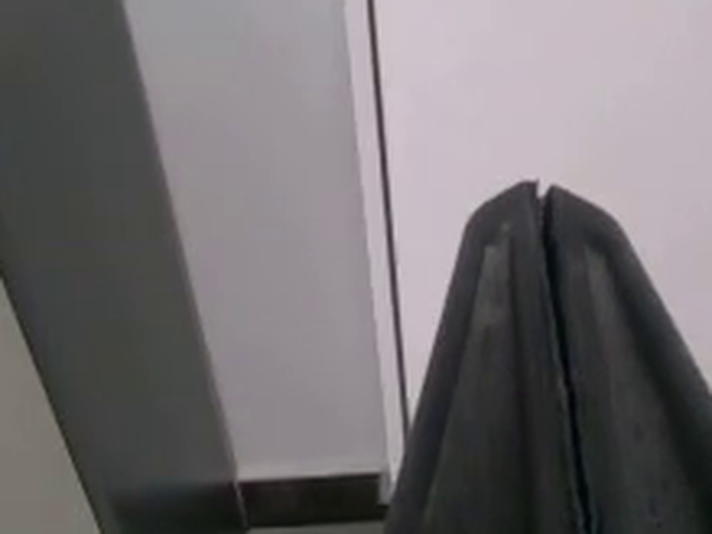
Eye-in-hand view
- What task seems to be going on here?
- Unclear; perhaps approaching a pale panel
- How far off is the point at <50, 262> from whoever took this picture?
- Estimated at 55.0 cm.
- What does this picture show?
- A dark gripper with two closed fingers points up in front of pale, flat panels, with a dark grey strip on the left.
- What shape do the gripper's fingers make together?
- They form a tapered shape that narrows to a blunt tip at the top.
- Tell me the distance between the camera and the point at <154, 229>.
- About 75.7 cm.
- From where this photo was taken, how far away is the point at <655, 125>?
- The camera is 44.7 cm from the point at <655, 125>.
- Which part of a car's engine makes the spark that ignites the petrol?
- The spark plug
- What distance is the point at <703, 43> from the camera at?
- Around 42.3 cm.
